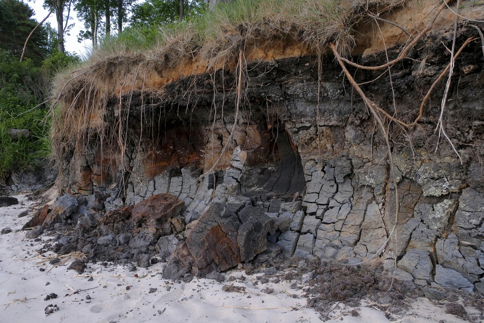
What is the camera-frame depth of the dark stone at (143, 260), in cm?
314.6
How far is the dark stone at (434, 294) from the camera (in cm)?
227.9
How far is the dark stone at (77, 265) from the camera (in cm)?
313.7
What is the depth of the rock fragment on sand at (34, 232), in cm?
416.8
